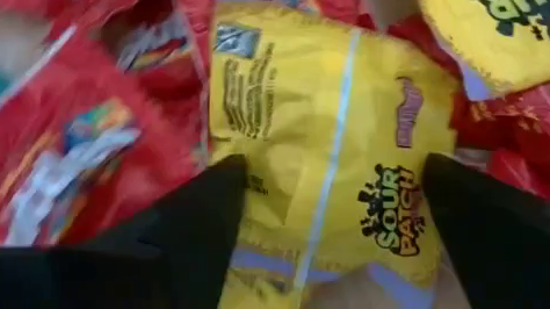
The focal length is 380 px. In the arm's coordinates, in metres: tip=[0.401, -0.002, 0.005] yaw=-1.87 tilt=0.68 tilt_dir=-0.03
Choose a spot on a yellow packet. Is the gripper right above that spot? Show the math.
Yellow packet: at (330, 152)
Spot straight below the gripper: (339, 164)
Gap right in the image ≈ 0.000 m
Gap up in the image ≈ 0.001 m
Image right, in the arm's axes = (cos(yaw), sin(yaw)) = (cos(-1.87), sin(-1.87)) = (-0.295, -0.956)
Image up, in the arm's axes = (-sin(yaw), cos(yaw)) = (0.956, -0.295)
Move = gap right · image right + gap up · image up = 0.000 · (-0.295, -0.956) + 0.001 · (0.956, -0.295) = (0.001, 0.000) m
New position = tip + move = (0.401, -0.002) + (0.001, 0.000) = (0.402, -0.002) m
Distance to move = √(0.001² + 0.000²) = 0.001 m
Lined up (within 0.02 m)? 0.001 < 0.02, so yes
